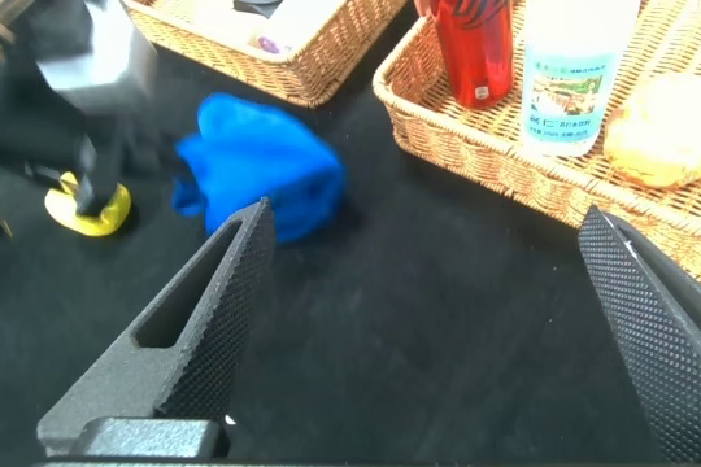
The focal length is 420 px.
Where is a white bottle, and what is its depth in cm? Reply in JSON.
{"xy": [578, 30], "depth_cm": 23.2}
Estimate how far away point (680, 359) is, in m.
0.084
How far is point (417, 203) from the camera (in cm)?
36.1
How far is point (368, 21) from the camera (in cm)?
43.5
